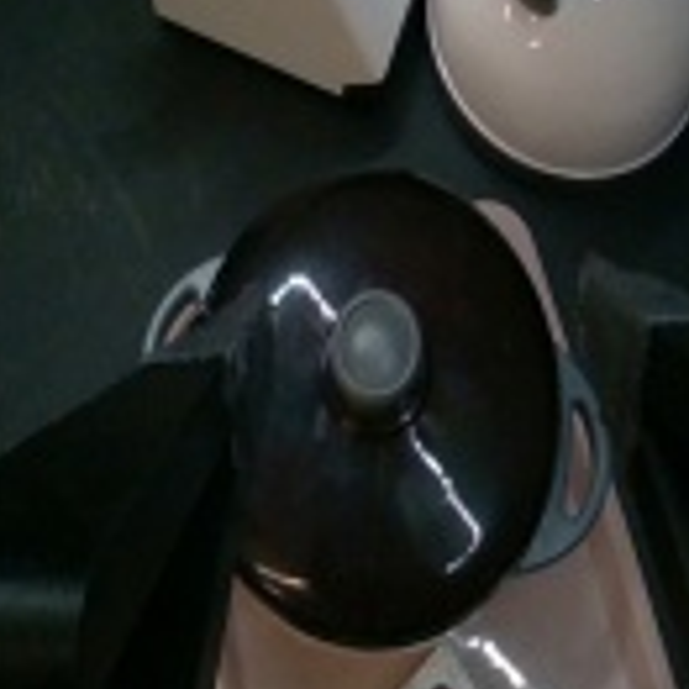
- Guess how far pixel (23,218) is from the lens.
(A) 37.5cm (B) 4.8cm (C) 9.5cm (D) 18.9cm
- A
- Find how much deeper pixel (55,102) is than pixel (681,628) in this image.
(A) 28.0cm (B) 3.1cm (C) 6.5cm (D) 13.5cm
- A
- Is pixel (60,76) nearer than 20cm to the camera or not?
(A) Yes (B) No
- B
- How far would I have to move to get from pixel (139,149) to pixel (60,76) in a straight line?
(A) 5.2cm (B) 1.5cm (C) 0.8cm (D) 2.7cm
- A
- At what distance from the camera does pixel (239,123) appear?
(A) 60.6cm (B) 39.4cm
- B
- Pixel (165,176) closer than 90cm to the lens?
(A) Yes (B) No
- A
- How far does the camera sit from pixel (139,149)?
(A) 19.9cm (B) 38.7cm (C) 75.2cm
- B
